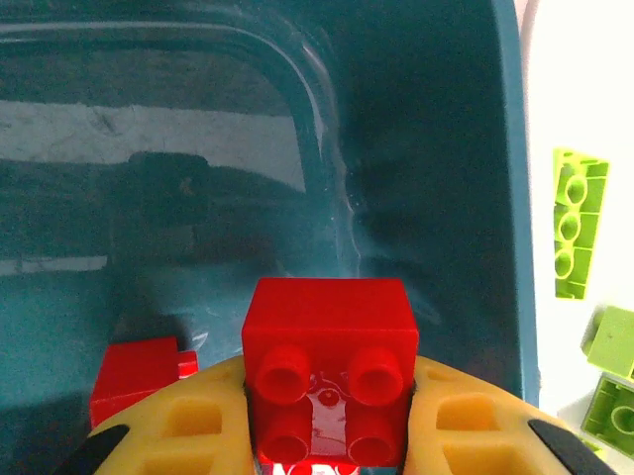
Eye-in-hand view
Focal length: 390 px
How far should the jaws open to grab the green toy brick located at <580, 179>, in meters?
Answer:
0.019
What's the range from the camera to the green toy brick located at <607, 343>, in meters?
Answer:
0.187
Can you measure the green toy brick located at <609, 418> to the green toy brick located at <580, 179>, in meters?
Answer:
0.135
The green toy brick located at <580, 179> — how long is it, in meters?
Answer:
0.065
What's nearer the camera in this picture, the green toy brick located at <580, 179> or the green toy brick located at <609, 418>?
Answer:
green toy brick located at <580, 179>
